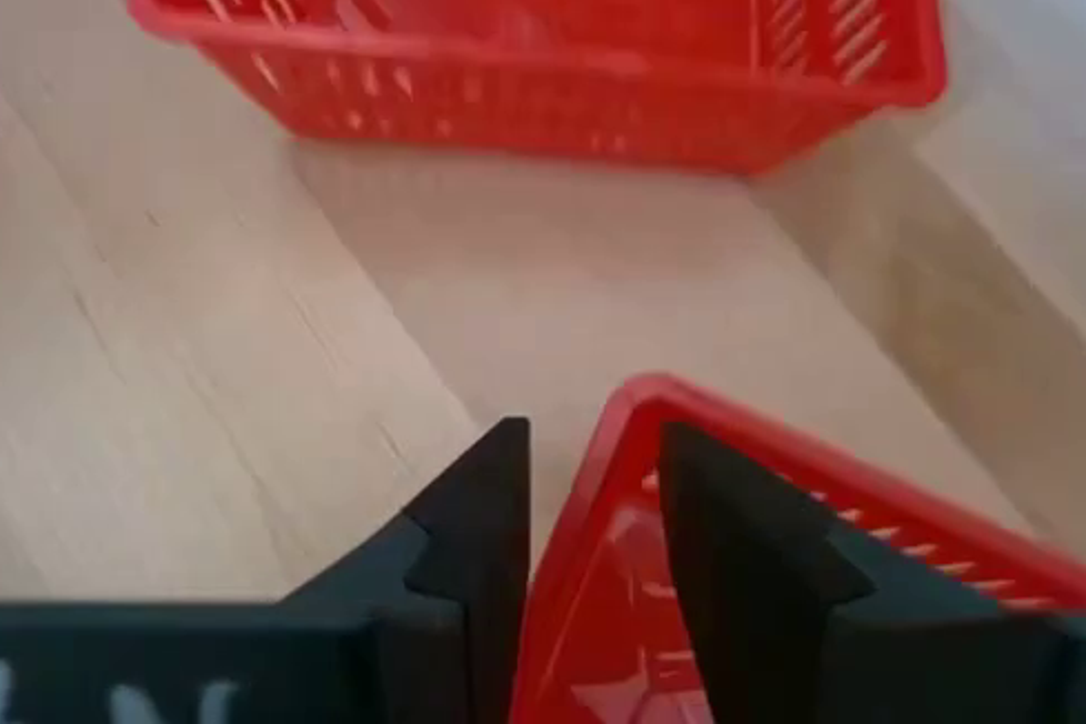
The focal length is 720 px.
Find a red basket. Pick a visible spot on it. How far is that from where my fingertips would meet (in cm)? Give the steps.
Where the fingertips would meet: at (604, 448), depth ≈ 10.9 cm
Red basket: at (691, 45), depth ≈ 20.4 cm
Ahead = object depth - fingertip depth = 20.4 - 10.9 = 9.5 cm
Right of the fingertips ≈ 3.4 cm
Down from the fingertips ≈ -9.8 cm
Straight-line distance = √(ahead² + right² + down²) = √(9.5² + 3.4² + (-9.8)²) = 14.1 cm
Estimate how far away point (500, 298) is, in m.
0.181
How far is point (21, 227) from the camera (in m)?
0.176
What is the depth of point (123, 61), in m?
0.190
